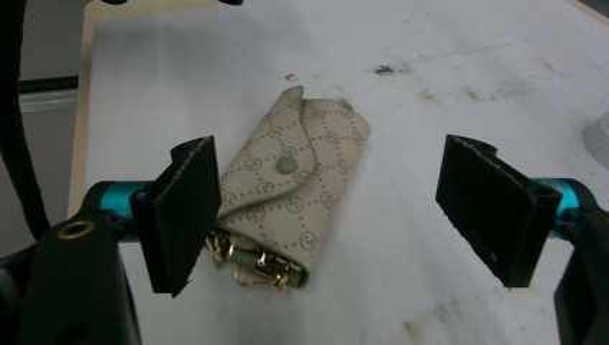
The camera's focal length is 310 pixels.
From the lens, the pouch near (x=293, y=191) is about 0.149 m away.
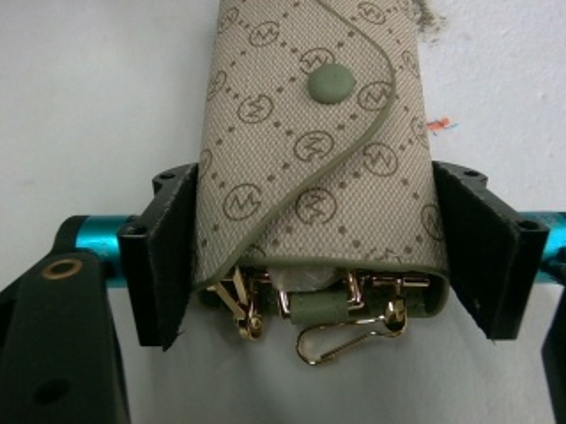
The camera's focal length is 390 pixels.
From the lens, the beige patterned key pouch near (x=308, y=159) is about 0.073 m away.
